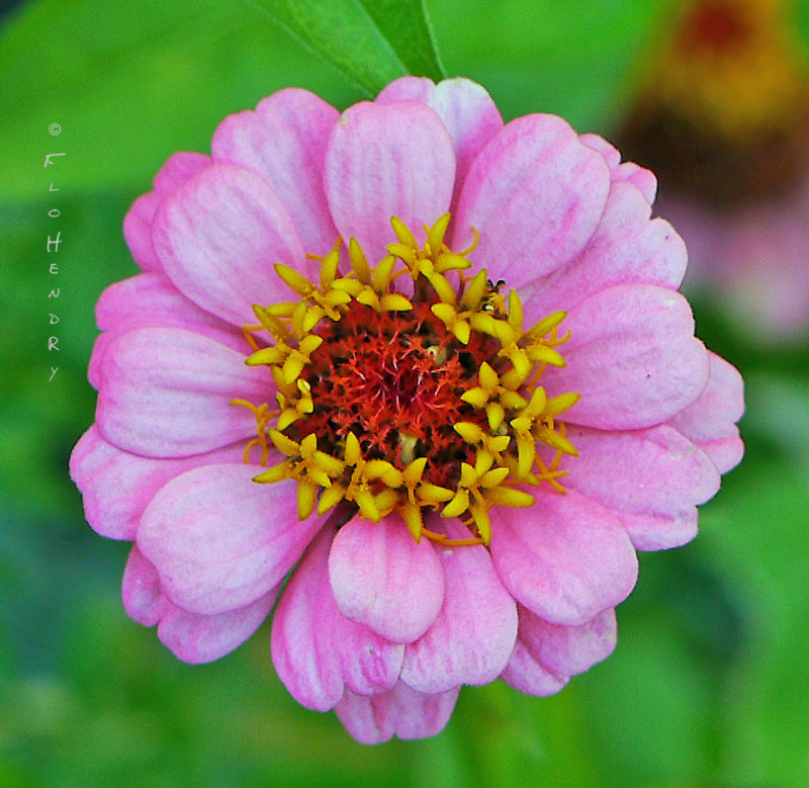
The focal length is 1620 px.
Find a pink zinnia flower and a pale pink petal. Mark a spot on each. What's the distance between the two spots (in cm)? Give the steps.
Pink zinnia flower: pixel (399, 401), depth ≈ 14.8 cm
Pale pink petal: pixel (128, 479), depth ≈ 14.0 cm
Difference in the image plane ≈ 2.4 cm
Depth difference = 14.8 − 14.0 = 0.8 cm
Straight-line distance = √(difference in the image plane² + depth difference²) = √(2.4² + 0.8²) = 2.5 cm
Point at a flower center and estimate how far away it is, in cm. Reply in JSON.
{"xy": [409, 387], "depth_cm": 14.9}
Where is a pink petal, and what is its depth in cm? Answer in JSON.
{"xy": [327, 639], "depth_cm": 13.8}
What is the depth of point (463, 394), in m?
0.146
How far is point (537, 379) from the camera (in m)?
0.145
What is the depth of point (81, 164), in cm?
16.7
